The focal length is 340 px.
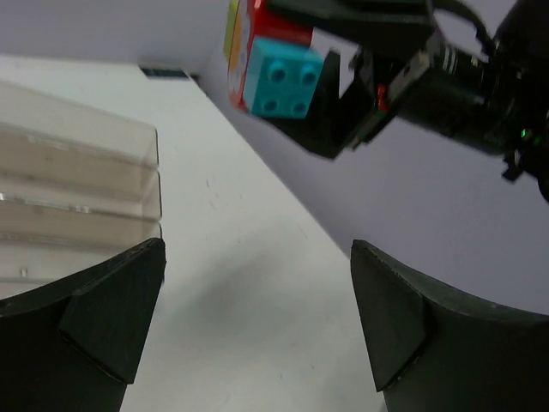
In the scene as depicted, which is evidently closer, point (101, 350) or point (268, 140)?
point (101, 350)

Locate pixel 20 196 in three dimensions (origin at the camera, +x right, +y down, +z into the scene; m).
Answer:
(-0.268, -0.014, 0.360)

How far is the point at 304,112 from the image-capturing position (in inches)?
7.03

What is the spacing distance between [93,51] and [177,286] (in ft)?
1.416

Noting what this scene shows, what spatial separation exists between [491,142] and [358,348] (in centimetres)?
36.2

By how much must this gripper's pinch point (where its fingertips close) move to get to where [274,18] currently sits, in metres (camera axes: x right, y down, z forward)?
(0.009, -0.109, 0.012)

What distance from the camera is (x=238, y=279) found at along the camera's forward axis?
1.484 ft

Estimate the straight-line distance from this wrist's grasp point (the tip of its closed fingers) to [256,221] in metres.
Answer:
0.396

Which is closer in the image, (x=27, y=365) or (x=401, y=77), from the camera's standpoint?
(x=27, y=365)

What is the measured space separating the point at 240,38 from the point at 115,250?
29.0 cm

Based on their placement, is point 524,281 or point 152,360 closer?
point 152,360

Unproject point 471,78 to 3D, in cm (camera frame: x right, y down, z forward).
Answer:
(13.1, -8.4, 21.4)

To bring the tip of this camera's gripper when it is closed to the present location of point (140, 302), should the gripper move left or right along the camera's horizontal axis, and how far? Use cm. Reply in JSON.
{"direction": "left", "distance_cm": 4.2}

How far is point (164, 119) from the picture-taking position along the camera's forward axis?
1.894 feet

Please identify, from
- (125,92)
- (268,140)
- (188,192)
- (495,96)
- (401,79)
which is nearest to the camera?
(401,79)

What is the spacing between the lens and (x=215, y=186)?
1.786ft

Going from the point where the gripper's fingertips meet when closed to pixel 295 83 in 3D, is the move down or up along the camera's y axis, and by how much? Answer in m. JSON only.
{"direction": "up", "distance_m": 0.079}

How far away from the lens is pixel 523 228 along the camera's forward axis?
508 mm

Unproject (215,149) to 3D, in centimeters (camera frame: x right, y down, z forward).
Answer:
(-9.4, -10.7, 60.6)

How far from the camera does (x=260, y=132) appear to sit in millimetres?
722

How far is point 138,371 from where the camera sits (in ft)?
1.044

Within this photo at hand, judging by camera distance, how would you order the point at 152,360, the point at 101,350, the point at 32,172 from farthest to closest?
the point at 32,172 > the point at 152,360 > the point at 101,350

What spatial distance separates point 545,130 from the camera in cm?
21.9

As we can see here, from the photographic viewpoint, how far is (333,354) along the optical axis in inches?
18.19

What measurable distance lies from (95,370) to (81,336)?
1.4 centimetres

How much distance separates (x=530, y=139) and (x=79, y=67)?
1.981 ft

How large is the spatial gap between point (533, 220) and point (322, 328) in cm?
35.4
